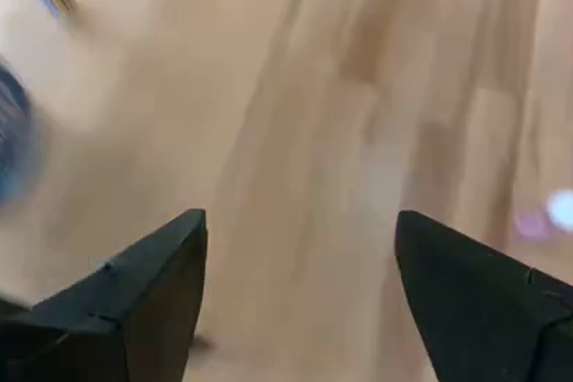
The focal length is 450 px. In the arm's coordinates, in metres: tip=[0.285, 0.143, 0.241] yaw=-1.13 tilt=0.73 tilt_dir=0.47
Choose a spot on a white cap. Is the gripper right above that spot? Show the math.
White cap: pixel (569, 211)
Going straight down, the gripper lands at: (296, 304)
Error right in the picture ≈ 0.187 m
Error up in the picture ≈ 0.053 m
Picture right, in the arm's axes = (cos(yaw), sin(yaw)) = (cos(-1.13), sin(-1.13)) = (0.427, -0.904)
Picture up, in the arm's axes = (-sin(yaw), cos(yaw)) = (0.904, 0.427)
Move = error right · picture right + error up · picture up = 0.187 · (0.427, -0.904) + 0.053 · (0.904, 0.427) = (0.128, -0.146) m
Target = tip + move = (0.285, 0.143) + (0.128, -0.146) = (0.413, -0.003) m
Length of the move = √(0.128² + (-0.146)²) = 0.194 m
Lined up (within 0.02 m)? 0.194 ≥ 0.02, so no
